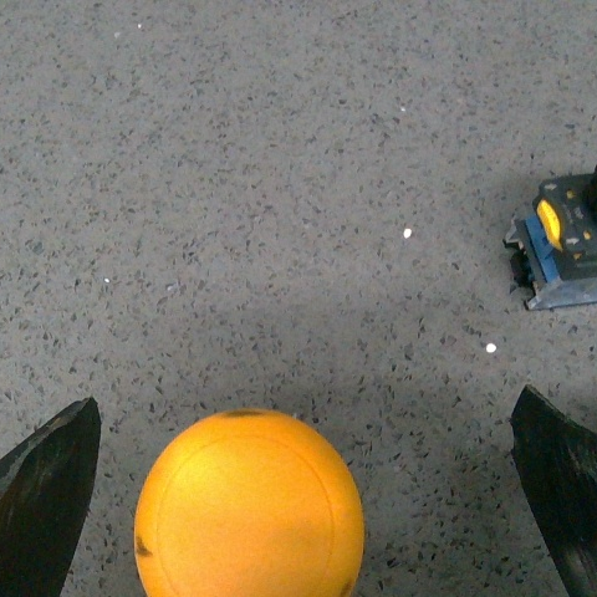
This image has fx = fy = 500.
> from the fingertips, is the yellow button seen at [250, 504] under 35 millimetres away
Yes
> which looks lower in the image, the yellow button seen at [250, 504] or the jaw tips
The yellow button seen at [250, 504]
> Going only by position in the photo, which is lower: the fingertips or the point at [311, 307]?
The fingertips
